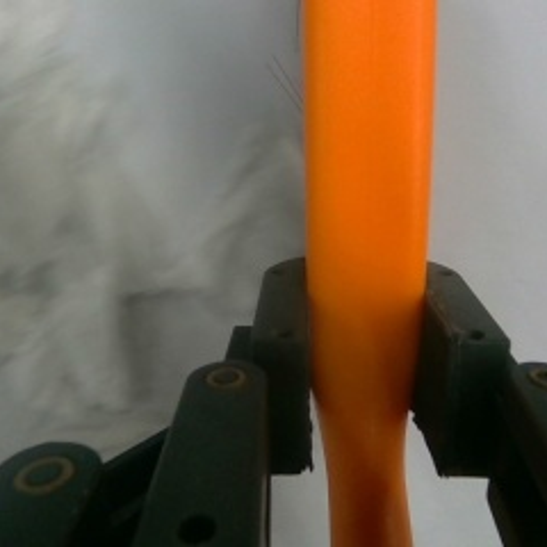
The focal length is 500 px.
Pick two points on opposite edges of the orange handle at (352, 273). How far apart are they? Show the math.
True size ~ 2.0 cm
Edge pixels: (308, 273), (422, 273)
Size in the image = 422 - 308 = 114 px
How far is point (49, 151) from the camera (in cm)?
13.5
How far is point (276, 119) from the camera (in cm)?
15.0
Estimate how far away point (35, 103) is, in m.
0.134
